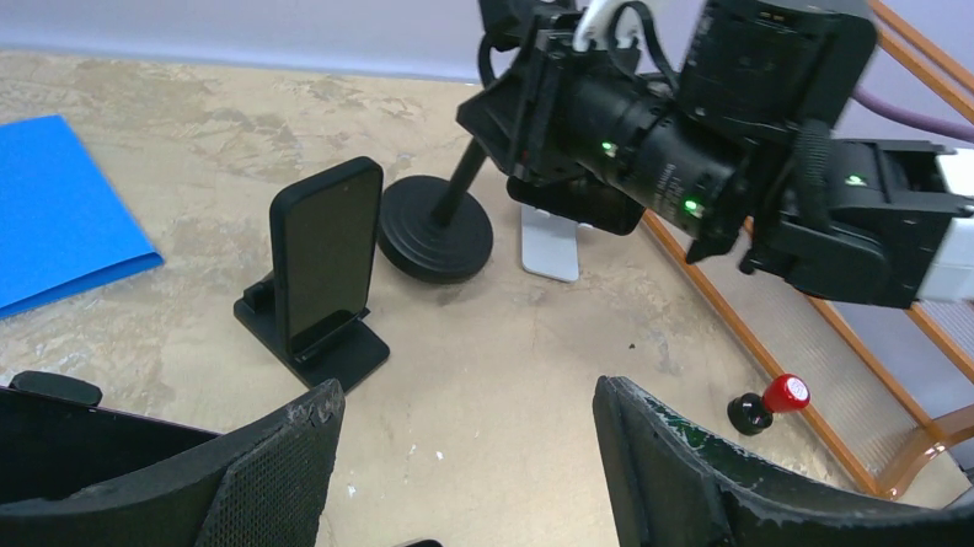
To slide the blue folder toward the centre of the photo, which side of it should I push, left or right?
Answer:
left
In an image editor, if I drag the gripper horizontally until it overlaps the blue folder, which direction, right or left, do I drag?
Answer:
left
